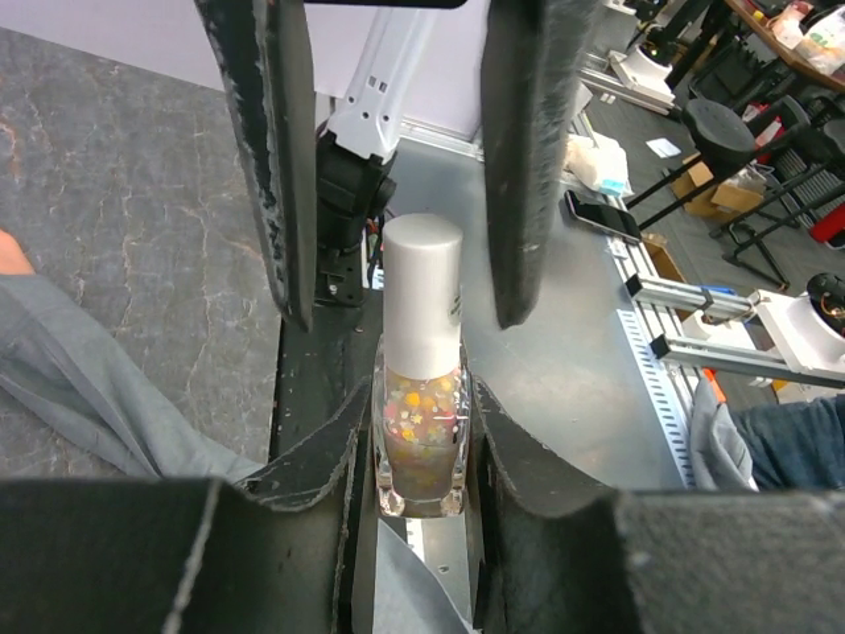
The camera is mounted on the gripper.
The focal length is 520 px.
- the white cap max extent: 0.03 m.
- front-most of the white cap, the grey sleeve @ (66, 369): The white cap.
